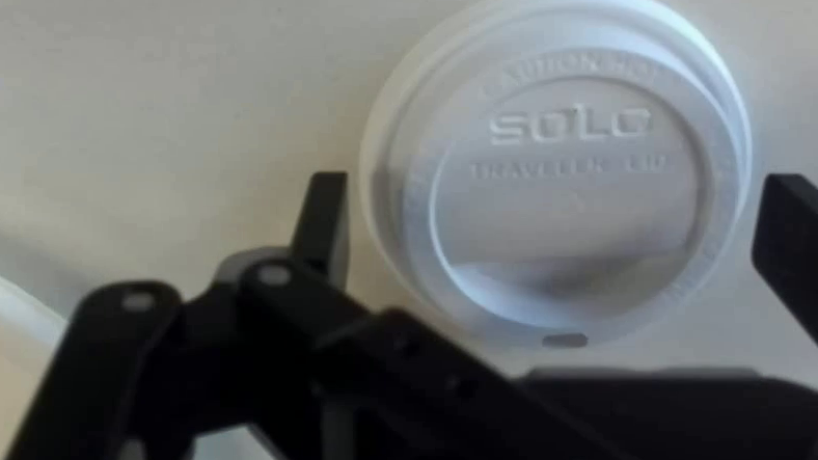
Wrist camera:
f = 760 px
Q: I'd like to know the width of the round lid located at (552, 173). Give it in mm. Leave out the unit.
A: 89
